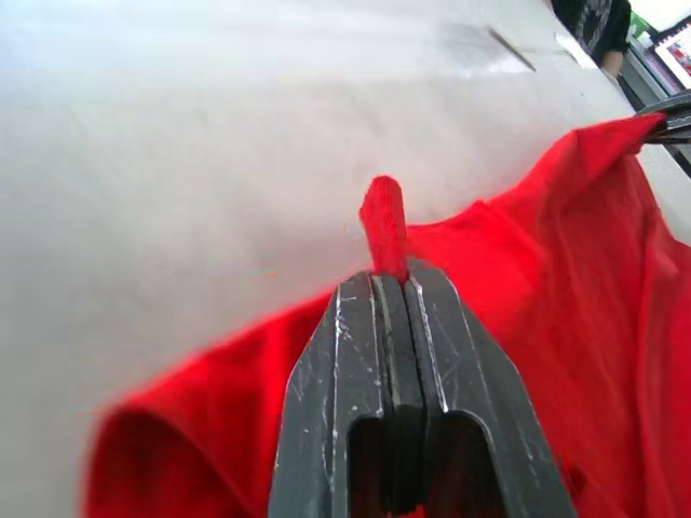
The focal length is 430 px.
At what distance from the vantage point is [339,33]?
9.51 inches

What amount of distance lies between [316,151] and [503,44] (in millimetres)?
302

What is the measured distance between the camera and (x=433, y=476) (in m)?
0.061

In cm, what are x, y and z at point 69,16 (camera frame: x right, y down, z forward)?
(-9.7, -8.4, 14.7)

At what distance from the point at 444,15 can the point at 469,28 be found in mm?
32

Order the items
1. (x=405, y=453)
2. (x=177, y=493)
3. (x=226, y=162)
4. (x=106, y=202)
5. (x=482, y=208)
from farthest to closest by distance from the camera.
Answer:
(x=482, y=208)
(x=226, y=162)
(x=106, y=202)
(x=177, y=493)
(x=405, y=453)

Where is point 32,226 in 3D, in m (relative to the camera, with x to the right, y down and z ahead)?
(-0.080, -0.008, 0.107)

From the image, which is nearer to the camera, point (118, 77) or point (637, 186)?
point (118, 77)

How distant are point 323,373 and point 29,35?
151 mm

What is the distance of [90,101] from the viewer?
0.135 m

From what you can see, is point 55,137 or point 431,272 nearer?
point 431,272

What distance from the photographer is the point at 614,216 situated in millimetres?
291

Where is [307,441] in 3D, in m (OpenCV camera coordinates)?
(-0.005, 0.024, 0.055)

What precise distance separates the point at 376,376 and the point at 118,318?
78 millimetres

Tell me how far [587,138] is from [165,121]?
10.56 inches

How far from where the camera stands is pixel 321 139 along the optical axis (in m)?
0.190

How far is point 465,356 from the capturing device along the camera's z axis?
6.2 centimetres

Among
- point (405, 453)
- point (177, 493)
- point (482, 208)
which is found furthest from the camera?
point (482, 208)

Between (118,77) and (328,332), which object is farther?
(118,77)

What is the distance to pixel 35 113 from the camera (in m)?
0.123

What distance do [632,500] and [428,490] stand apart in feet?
0.481

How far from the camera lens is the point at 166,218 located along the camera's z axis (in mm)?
131

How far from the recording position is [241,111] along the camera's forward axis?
171 mm
